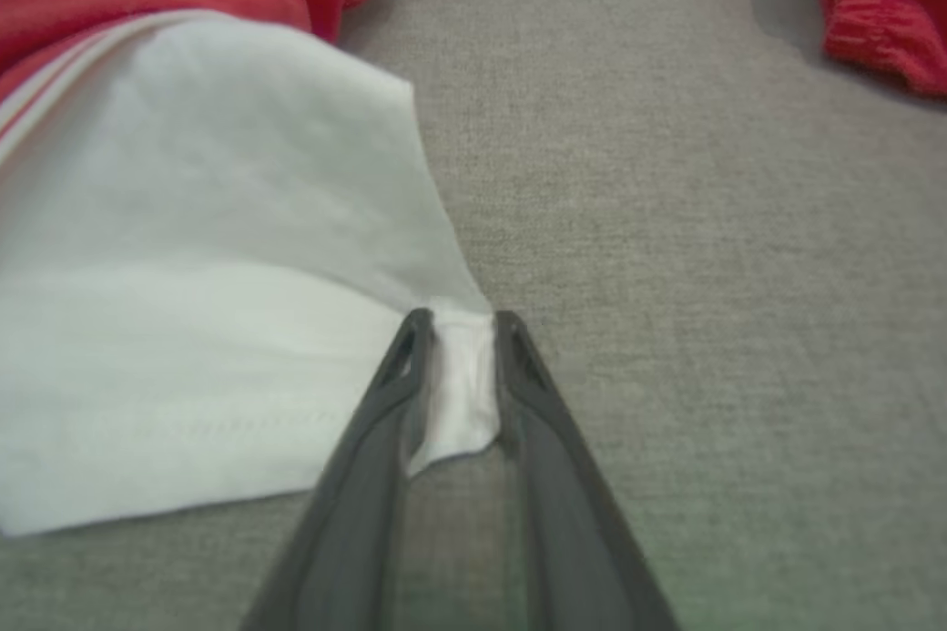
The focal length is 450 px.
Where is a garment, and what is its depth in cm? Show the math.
Position in the image: (175, 251)
Opposite edges: (134, 20), (211, 502)
Apparent span = sqrt((211 - 134)^2 + (502 - 20)^2) = 488 px
True span: about 8.8 cm
Depth = focal length * true span / apparent span = 450 * 8.8 / 488 = 8.1 cm
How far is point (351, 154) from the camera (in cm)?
8.1
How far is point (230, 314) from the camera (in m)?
0.087
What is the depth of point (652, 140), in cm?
12.6
